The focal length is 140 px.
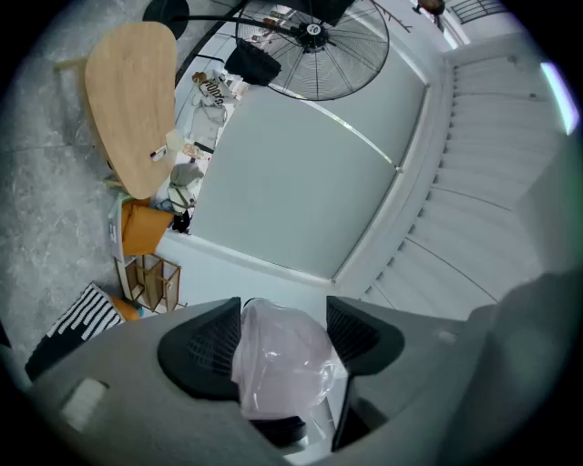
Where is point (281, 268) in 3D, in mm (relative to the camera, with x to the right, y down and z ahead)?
(-103, 480, 1653)

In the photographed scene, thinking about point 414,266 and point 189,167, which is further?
point 414,266

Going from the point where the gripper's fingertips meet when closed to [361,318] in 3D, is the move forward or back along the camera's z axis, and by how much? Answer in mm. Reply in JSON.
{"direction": "back", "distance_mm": 51}

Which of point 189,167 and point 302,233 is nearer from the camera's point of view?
point 189,167

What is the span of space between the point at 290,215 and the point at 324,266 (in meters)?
0.867

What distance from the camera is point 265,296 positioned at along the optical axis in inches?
60.92

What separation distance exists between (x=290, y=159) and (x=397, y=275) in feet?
6.168

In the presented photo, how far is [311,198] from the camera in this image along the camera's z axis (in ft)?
4.799

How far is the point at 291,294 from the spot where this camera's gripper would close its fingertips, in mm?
1674

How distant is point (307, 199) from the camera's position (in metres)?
1.459

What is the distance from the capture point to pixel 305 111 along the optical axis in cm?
115.0

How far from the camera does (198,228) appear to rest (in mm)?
1353

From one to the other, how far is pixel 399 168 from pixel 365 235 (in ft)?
3.379

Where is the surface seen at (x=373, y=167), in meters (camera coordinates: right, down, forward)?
(1.031, -0.782, 1.452)

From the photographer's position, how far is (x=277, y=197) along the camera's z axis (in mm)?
1399

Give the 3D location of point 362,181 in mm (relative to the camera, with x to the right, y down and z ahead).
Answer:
(866, -589, 1494)

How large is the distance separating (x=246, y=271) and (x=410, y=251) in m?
1.973

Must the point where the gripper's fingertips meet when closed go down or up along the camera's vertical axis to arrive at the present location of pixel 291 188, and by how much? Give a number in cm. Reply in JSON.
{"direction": "up", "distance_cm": 48.6}

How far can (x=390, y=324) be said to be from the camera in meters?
0.048

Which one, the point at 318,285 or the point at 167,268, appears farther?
the point at 318,285

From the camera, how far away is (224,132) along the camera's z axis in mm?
1093

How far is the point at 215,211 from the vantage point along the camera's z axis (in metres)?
1.329

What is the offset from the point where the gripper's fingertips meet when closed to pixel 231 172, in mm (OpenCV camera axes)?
(-584, -626, 1127)

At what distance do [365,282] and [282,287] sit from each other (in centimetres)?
112.4

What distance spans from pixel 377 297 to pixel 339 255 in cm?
79.0

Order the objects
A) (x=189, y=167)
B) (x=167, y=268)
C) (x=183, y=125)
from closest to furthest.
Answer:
(x=183, y=125)
(x=189, y=167)
(x=167, y=268)

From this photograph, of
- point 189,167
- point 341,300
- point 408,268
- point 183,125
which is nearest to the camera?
point 341,300
